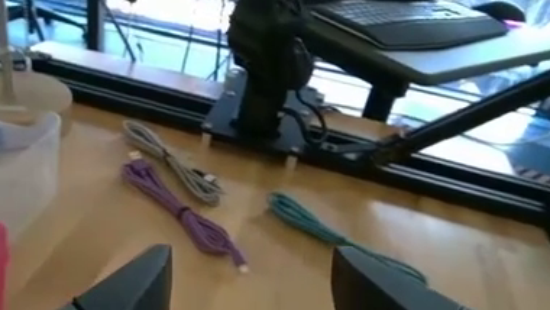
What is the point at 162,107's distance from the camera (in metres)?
0.60

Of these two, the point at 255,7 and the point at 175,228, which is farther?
the point at 255,7

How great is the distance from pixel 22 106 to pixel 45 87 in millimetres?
53

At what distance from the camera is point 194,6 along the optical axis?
9.693 ft

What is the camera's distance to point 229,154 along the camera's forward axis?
0.57 m

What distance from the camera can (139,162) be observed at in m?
0.49

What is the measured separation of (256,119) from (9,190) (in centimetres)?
30.0

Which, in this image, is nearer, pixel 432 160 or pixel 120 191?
pixel 120 191

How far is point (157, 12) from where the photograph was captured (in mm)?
2950

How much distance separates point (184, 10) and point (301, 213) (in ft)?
8.97

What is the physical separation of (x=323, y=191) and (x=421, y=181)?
0.397 feet

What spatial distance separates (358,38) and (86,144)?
0.50 meters

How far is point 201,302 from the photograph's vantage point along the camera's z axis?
36.6cm

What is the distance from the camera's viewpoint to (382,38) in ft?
2.69

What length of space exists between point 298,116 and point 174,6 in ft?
8.56

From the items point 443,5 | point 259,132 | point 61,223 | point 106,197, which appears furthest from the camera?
point 443,5

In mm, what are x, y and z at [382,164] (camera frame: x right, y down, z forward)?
(125, 12, 580)

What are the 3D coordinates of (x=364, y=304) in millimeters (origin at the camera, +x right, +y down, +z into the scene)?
(16, 28, 89)

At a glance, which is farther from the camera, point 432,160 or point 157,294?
point 432,160

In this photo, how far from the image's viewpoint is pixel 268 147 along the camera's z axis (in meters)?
0.56

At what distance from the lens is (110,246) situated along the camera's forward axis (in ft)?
1.29

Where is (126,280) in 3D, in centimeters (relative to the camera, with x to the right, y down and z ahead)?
(-2.7, 2.2, 8.0)

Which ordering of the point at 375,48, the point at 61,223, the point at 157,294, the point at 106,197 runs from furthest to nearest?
the point at 375,48 > the point at 106,197 > the point at 61,223 > the point at 157,294
